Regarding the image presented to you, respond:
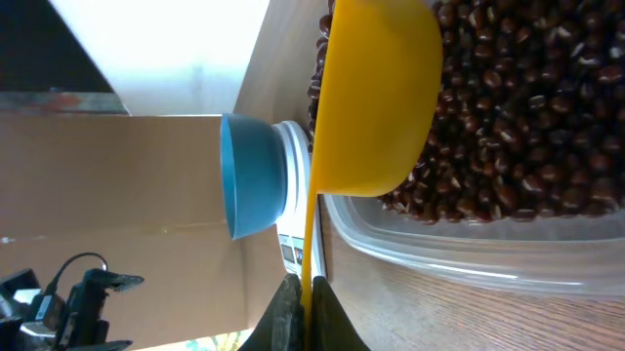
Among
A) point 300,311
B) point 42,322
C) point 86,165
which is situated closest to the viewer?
point 300,311

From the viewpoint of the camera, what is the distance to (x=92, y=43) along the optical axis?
692mm

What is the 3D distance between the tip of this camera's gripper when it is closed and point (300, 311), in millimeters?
20

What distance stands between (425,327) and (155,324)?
1.124 meters

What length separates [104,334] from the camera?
0.503m

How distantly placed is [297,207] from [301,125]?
12.4cm

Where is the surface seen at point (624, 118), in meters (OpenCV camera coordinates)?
(0.088, -0.016, 0.088)

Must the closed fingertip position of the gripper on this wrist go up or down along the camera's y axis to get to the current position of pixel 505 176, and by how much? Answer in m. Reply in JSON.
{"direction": "up", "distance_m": 0.034}

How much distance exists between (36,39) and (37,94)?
29.9 centimetres

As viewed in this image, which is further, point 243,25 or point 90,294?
point 243,25

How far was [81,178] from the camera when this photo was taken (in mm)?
1061

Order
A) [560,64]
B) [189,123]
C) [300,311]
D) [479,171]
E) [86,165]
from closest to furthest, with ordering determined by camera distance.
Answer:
[300,311] → [560,64] → [479,171] → [86,165] → [189,123]

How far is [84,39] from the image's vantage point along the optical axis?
67.8 centimetres

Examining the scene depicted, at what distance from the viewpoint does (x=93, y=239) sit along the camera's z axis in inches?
41.11

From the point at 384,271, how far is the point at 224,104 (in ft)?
3.311

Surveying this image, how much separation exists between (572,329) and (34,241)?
1.306m

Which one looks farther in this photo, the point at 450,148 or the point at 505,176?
the point at 450,148

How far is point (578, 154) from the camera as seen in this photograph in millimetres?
95

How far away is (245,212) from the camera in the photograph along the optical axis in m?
0.363

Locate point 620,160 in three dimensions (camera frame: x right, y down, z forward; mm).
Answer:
(86, -4, 87)

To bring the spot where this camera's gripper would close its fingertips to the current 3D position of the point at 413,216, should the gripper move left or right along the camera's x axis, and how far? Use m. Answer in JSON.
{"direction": "right", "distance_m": 0.049}

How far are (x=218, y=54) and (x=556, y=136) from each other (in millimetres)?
789

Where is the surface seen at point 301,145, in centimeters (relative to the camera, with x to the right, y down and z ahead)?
(-1.1, -3.7, 39.8)

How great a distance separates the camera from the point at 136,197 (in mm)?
1109

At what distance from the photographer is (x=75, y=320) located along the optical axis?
471 millimetres

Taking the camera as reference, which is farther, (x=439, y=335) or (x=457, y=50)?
(x=439, y=335)

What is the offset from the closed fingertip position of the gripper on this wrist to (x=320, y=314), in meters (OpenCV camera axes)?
(0.003, -0.005, -0.026)
